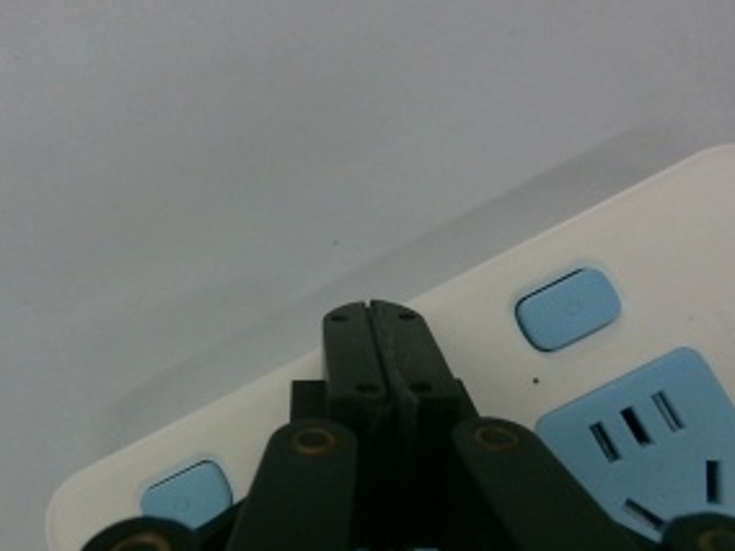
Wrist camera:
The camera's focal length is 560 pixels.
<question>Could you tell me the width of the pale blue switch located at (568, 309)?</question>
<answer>1.2 cm.</answer>
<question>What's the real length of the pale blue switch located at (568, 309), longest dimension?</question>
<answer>1.9 cm.</answer>
